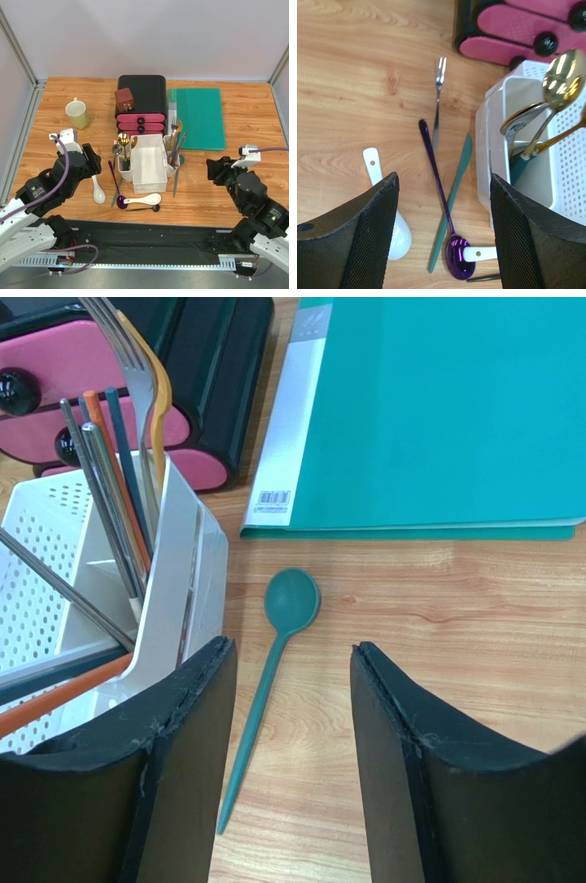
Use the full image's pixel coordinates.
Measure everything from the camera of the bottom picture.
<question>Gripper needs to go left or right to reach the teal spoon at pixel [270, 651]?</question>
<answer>Left</answer>
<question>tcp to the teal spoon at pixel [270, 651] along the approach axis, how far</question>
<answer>4.5 inches</answer>
